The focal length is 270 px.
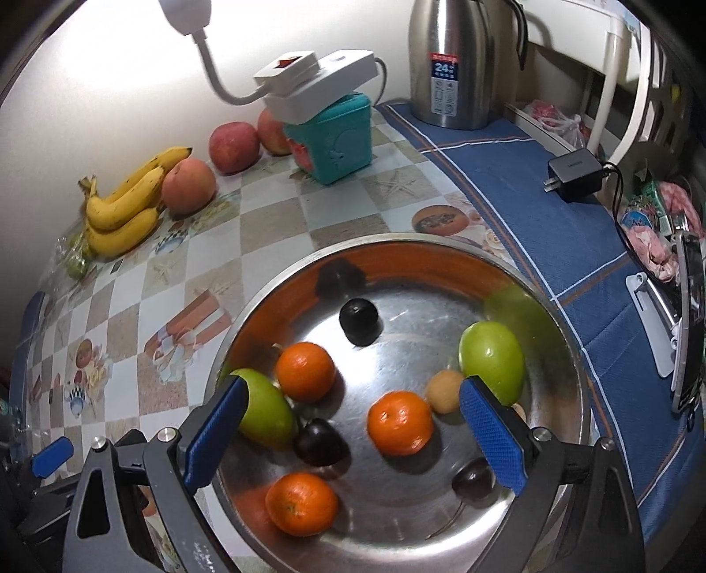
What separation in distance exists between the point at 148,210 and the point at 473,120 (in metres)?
0.48

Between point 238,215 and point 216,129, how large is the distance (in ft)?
0.53

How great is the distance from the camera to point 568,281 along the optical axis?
0.18m

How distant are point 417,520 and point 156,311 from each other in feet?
0.94

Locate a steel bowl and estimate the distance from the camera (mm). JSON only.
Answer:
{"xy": [565, 338], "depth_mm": 129}

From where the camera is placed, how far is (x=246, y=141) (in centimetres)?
28.9

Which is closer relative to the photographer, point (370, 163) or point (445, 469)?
point (445, 469)

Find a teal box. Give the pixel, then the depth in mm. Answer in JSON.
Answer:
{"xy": [338, 141], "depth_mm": 230}

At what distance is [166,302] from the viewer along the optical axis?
0.740ft

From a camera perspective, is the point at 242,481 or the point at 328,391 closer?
the point at 242,481

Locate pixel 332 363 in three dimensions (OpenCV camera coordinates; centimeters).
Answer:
(-1.1, 3.5, 15.7)

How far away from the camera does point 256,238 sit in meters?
0.24

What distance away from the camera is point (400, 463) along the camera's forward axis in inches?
5.64

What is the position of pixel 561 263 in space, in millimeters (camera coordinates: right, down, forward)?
(191, -36, 190)

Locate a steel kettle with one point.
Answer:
[455,62]

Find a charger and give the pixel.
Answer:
[574,174]

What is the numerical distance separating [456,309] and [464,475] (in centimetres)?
11.2

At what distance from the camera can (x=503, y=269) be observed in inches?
6.21

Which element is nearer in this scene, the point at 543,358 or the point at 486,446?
the point at 486,446

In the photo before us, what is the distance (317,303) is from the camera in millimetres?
191

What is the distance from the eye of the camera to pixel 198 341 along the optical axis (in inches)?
7.90
